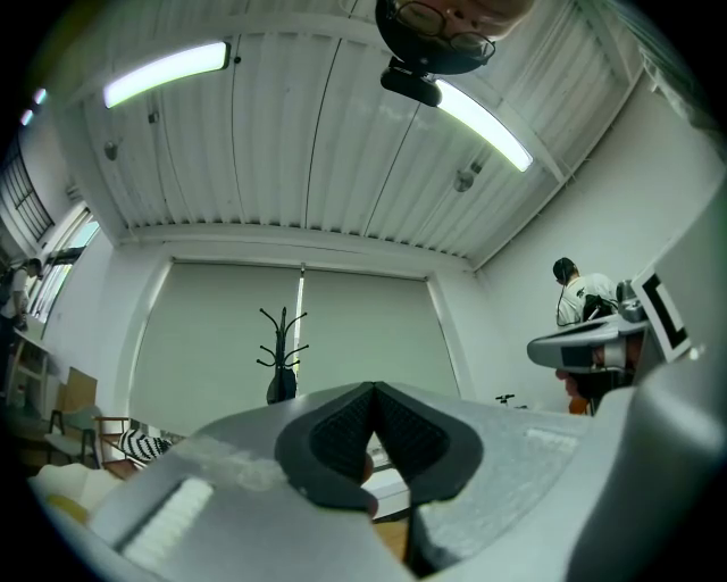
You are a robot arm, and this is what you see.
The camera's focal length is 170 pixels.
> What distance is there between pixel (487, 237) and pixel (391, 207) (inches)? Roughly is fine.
Around 64 inches.
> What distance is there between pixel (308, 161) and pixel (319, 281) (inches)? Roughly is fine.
Around 47 inches.
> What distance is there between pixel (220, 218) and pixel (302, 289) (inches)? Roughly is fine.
Around 50 inches.
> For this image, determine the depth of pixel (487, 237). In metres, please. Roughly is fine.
Roughly 2.19 metres.
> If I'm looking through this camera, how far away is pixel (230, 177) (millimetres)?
Depth: 1145 millimetres.
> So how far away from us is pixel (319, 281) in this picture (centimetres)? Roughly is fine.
187 centimetres, roughly.
